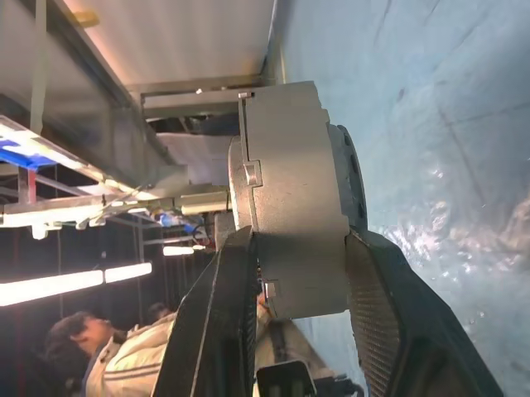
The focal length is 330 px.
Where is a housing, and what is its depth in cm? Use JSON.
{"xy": [290, 198], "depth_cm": 9.2}
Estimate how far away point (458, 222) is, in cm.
19.5
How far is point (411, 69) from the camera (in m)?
0.232
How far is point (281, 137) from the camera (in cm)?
9.9
